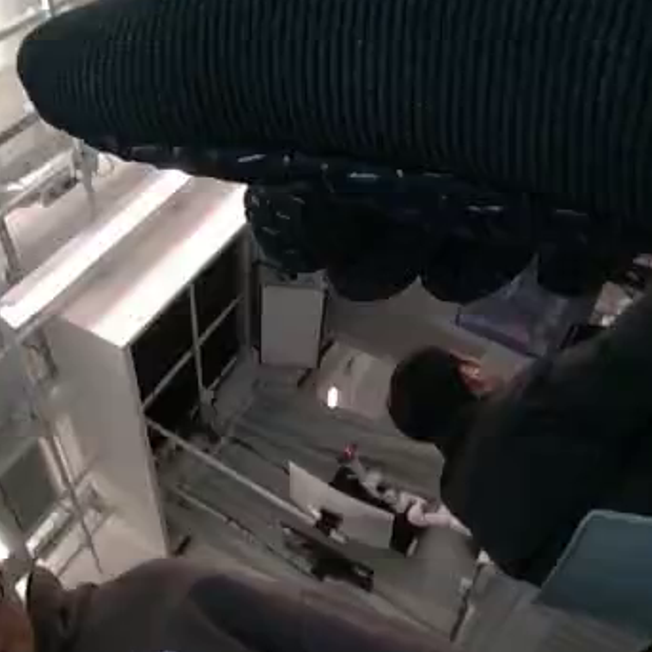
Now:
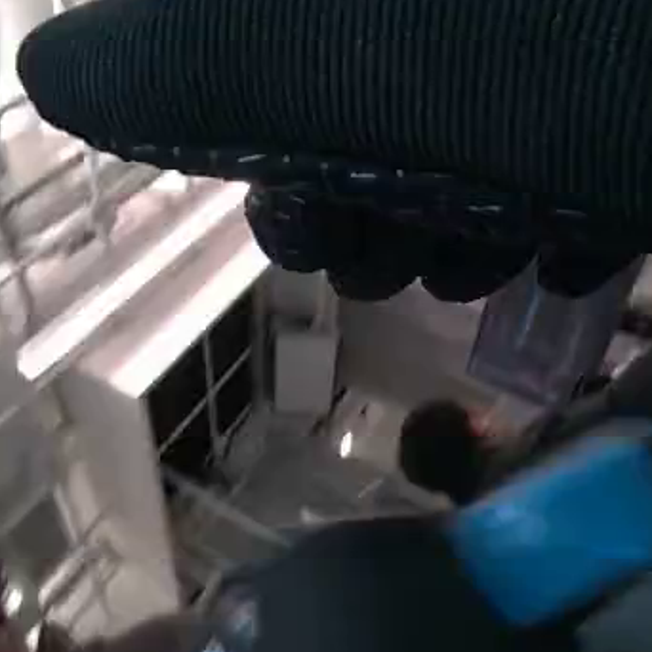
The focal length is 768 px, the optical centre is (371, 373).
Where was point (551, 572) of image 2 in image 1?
moved
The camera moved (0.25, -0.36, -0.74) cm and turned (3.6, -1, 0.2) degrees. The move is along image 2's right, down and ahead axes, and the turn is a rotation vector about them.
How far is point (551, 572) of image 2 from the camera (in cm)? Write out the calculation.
In image 1: it moved, so can't triangulate
Depth by eye: about 16.0 cm
